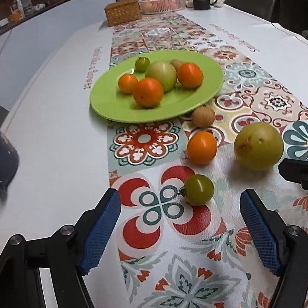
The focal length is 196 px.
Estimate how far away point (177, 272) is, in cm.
13.4
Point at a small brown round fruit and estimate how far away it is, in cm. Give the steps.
Pixel: (204, 117)
Opposite edges: (195, 125), (211, 108)
Size in pixels = sqrt((211 - 195)**2 + (125 - 108)**2) = 23 px
Physical size ~ 2.8 cm
Distance = focal length * physical size / size in pixels = 196 * 2.8 / 23 = 23.9 cm
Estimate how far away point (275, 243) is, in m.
0.067
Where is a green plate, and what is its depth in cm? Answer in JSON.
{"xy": [208, 77], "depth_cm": 29.6}
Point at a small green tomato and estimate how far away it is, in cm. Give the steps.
Pixel: (199, 189)
Opposite edges: (186, 179), (209, 201)
Size in pixels = sqrt((209 - 186)**2 + (201 - 179)**2) = 32 px
Physical size ~ 2.8 cm
Distance = focal length * physical size / size in pixels = 196 * 2.8 / 32 = 17.1 cm
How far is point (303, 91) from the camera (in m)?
0.279
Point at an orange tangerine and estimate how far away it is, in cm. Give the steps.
Pixel: (201, 147)
Opposite edges: (189, 160), (214, 136)
Size in pixels = sqrt((214 - 189)**2 + (160 - 136)**2) = 35 px
Physical size ~ 3.5 cm
Distance = focal length * physical size / size in pixels = 196 * 3.5 / 35 = 19.6 cm
